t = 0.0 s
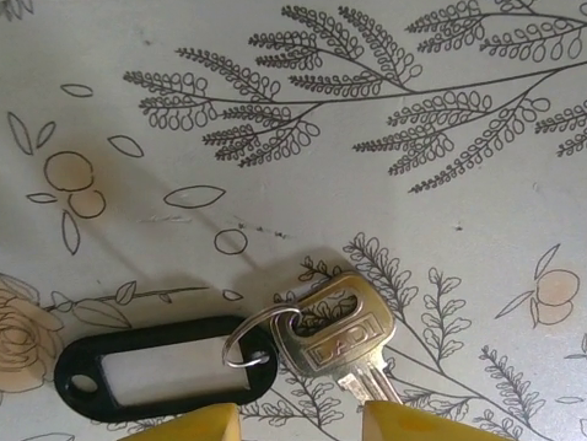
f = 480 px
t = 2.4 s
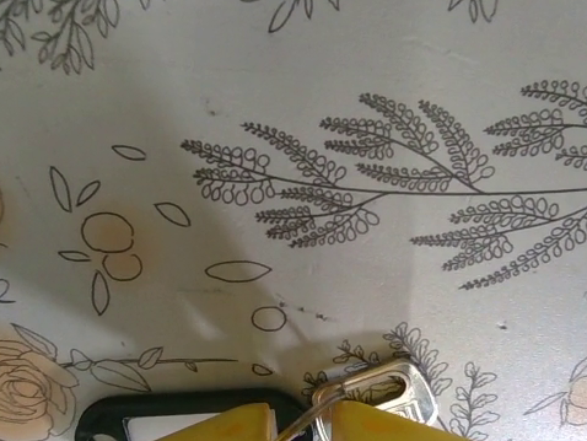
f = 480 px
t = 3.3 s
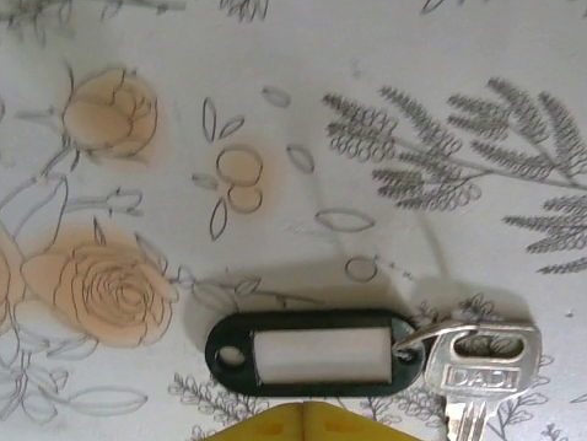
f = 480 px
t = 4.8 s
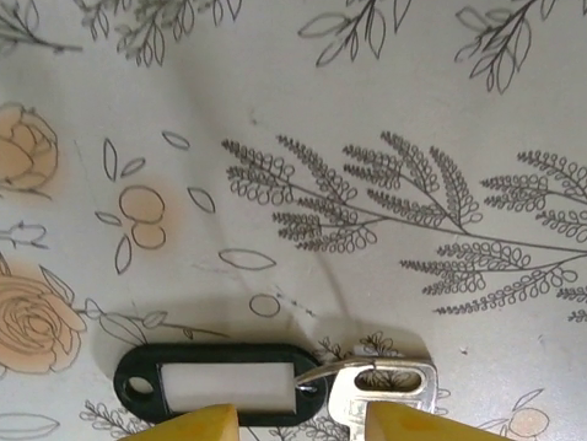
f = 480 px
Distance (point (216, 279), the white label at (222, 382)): 1 inch
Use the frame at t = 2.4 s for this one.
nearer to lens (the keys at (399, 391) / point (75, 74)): Point (75, 74)
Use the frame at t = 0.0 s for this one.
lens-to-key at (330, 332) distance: 4 inches
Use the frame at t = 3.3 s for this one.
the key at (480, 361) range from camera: 4 inches
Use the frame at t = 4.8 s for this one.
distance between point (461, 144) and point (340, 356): 2 inches
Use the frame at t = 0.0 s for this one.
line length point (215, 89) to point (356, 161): 1 inch
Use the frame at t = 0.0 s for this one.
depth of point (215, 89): 3 inches
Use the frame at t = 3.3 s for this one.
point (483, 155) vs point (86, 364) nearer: Point (483, 155)
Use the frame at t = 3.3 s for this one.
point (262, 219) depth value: 4 inches
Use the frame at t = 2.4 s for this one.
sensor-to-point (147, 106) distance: 3 inches
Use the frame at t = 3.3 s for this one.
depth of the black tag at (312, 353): 4 inches
